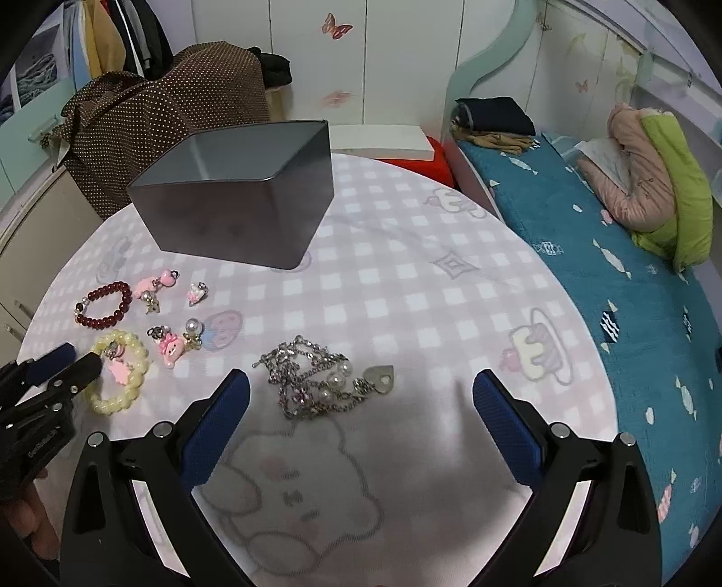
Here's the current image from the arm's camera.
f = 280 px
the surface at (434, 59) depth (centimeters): 84
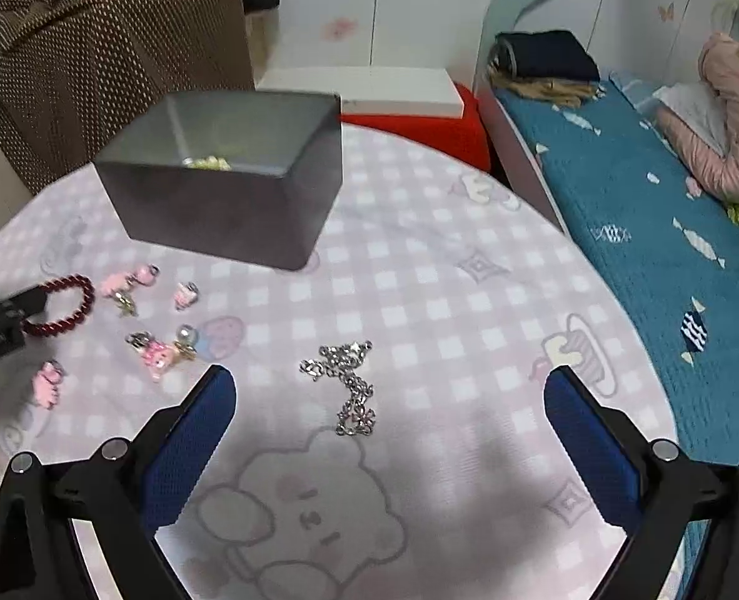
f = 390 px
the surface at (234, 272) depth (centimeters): 22
